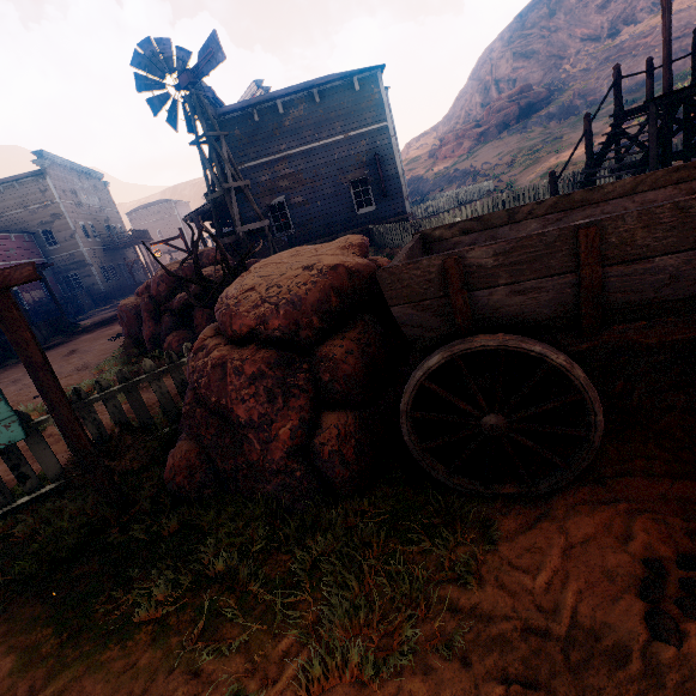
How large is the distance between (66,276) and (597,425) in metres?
40.8

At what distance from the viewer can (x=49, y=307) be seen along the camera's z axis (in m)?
26.5

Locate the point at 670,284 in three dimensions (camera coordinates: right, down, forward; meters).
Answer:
(1.62, -0.32, 1.92)

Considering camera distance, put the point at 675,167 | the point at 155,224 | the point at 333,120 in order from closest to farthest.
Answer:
the point at 675,167 → the point at 333,120 → the point at 155,224

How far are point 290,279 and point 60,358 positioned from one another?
13691 mm

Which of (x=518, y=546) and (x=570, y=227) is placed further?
(x=518, y=546)

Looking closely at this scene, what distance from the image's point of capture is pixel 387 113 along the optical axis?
16874mm

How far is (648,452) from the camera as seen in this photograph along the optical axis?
254 centimetres

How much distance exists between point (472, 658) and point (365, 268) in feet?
8.49

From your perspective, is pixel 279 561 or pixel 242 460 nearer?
pixel 279 561

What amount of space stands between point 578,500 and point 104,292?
130 feet

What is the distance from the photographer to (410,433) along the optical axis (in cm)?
254

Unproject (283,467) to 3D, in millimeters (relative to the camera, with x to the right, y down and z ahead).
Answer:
(-494, 914, 2942)

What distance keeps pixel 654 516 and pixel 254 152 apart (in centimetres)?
1882

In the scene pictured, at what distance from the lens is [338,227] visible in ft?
60.2

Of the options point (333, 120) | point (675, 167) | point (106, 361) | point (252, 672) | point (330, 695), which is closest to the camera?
point (330, 695)

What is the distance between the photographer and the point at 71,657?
2.31 m

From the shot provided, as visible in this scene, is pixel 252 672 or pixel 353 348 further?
pixel 353 348

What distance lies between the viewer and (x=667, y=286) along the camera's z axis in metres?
1.93

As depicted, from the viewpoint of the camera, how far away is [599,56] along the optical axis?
4541 cm

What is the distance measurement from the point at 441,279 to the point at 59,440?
20.8 ft

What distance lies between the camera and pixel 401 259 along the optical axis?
8.46 feet

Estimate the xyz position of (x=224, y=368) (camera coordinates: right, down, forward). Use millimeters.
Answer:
(-996, 163, 3104)
